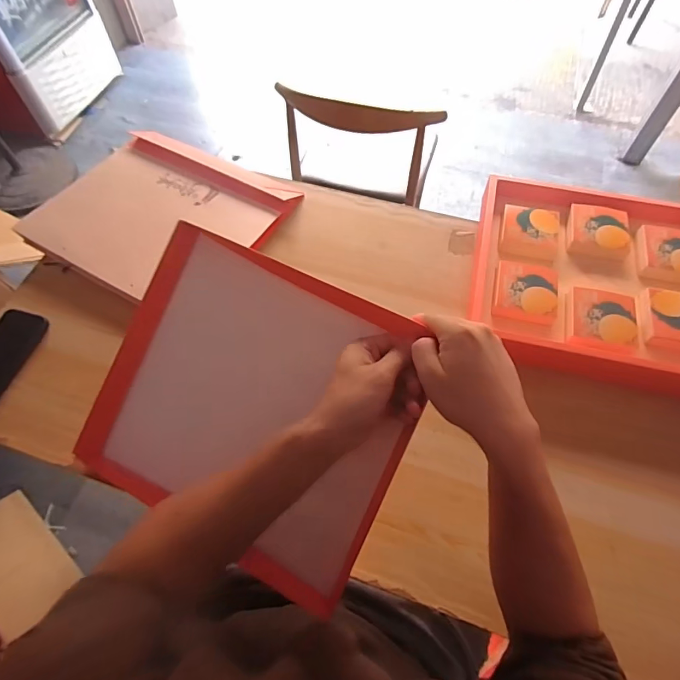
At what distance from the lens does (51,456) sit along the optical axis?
1.880 feet

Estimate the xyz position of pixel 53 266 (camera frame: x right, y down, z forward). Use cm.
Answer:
(-48.3, -12.4, 71.3)

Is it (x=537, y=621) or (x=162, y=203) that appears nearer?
(x=537, y=621)

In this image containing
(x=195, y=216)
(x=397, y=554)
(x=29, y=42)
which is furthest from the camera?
(x=29, y=42)

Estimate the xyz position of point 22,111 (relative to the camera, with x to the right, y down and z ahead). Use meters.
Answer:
(-1.614, -1.161, 2.148)

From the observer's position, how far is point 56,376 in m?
0.63

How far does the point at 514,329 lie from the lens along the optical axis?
0.60 meters

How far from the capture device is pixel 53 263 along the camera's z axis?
0.72m

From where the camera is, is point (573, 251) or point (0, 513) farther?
point (0, 513)

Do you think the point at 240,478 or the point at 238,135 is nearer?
the point at 240,478

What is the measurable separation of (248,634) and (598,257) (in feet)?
2.19

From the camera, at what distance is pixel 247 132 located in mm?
2079

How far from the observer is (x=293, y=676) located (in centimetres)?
33.5

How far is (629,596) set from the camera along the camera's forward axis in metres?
0.48

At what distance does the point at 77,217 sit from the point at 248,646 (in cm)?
70.0

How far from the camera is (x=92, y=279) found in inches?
28.05

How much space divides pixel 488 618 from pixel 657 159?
2.26 metres

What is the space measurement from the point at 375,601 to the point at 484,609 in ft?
0.66

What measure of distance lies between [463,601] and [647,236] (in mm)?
591

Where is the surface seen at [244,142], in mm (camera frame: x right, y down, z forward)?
(-467, -962, 2059)

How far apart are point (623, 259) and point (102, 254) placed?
2.773 ft

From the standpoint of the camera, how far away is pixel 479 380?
36.1 cm

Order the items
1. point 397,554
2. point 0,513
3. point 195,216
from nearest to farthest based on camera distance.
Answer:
point 397,554, point 195,216, point 0,513
